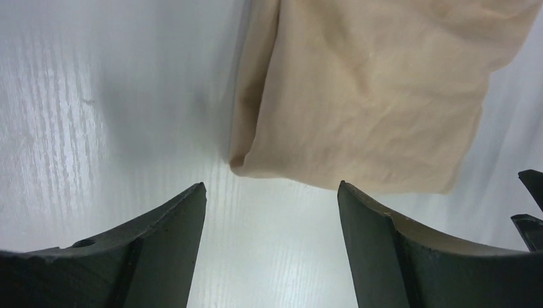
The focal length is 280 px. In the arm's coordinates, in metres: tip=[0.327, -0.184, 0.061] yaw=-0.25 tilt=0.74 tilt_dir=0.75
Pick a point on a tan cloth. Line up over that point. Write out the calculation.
Tan cloth: at (364, 73)
Spot straight below the gripper: (242, 165)
Offset right in the image ≈ 0.099 m
Offset up in the image ≈ 0.061 m
Image right, in the arm's axes = (cos(yaw), sin(yaw)) = (cos(-0.25), sin(-0.25)) = (0.969, -0.247)
Image up, in the arm's axes = (-sin(yaw), cos(yaw)) = (0.247, 0.969)
Move = offset right · image right + offset up · image up = 0.099 · (0.969, -0.247) + 0.061 · (0.247, 0.969) = (0.111, 0.035) m
New position = tip + move = (0.327, -0.184) + (0.111, 0.035) = (0.438, -0.149) m
Distance to move = √(0.111² + 0.035²) = 0.116 m
Already lined up (within 0.02 m)? 0.116 ≥ 0.02, so no
